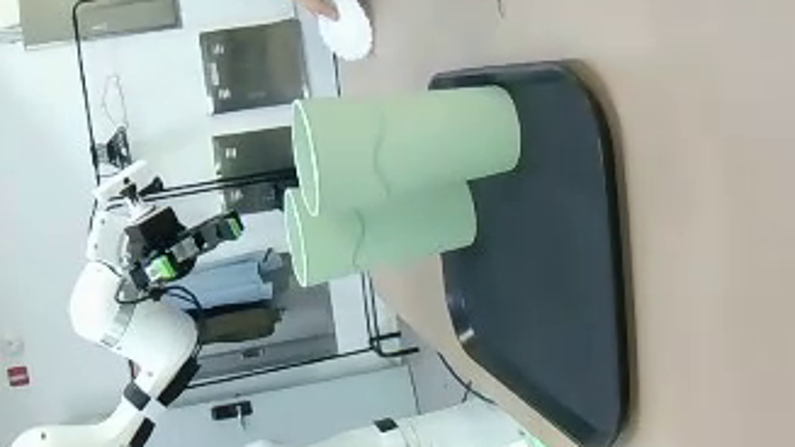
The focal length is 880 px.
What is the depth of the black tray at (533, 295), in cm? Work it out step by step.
Real size ≈ 26.5 cm
Edges: (516, 67), (548, 418)
Size in the image = √((548 - 516)² + (418 - 67)²) = 352 px
Depth = focal length × real size / size in the image = 880 × 26.5 / 352 = 66.2 cm
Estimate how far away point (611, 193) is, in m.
0.51
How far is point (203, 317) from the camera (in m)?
4.25
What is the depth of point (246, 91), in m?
4.32
